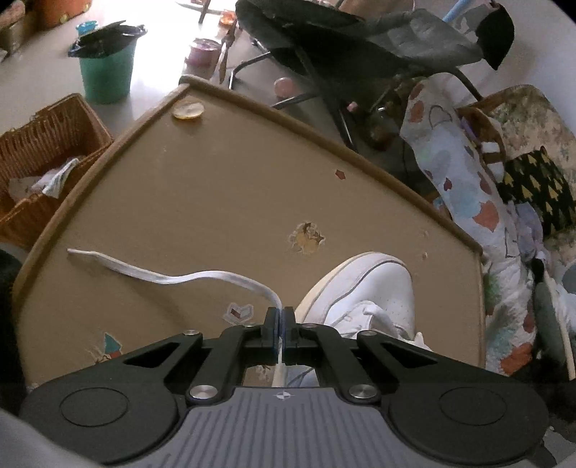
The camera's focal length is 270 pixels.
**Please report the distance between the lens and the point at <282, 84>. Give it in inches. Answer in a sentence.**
The point at <282, 84> appears at a camera distance of 40.9 inches.

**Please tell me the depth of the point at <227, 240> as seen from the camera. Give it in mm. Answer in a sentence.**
From the viewpoint of this photo, the point at <227, 240> is 204 millimetres away.

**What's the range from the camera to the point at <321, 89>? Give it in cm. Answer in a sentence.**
Looking through the camera, the point at <321, 89> is about 70.9 centimetres away.

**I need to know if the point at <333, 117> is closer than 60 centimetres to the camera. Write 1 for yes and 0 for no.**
0

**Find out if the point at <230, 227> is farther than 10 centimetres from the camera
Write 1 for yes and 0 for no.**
1

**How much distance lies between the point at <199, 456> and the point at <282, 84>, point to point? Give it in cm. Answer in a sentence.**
The 3D distance between the point at <199, 456> and the point at <282, 84> comes to 126.4 centimetres.

